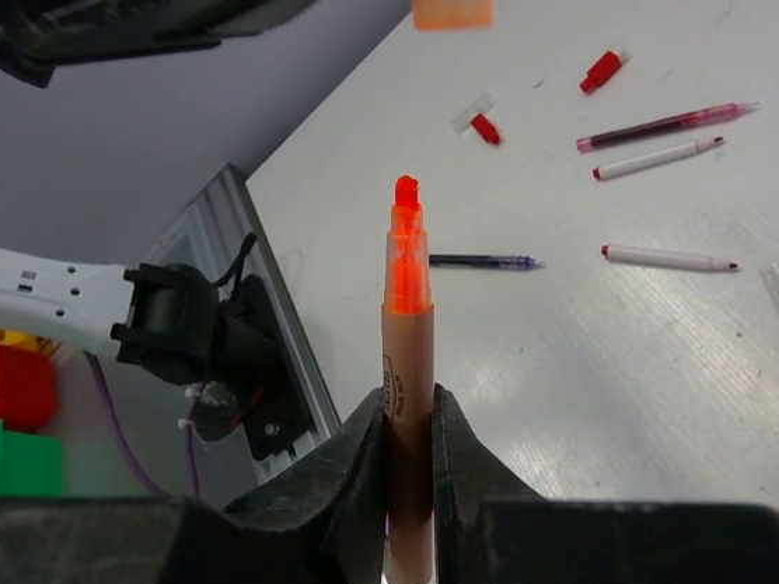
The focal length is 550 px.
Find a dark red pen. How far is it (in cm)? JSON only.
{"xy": [666, 129], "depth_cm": 39.9}
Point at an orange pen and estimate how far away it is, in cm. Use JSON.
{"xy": [407, 280], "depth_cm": 10.7}
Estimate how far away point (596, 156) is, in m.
0.426
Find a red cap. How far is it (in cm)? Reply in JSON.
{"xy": [603, 70], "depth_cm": 43.6}
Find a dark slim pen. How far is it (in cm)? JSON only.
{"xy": [484, 261], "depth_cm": 44.4}
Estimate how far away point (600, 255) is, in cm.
39.8
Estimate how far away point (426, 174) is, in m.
0.516
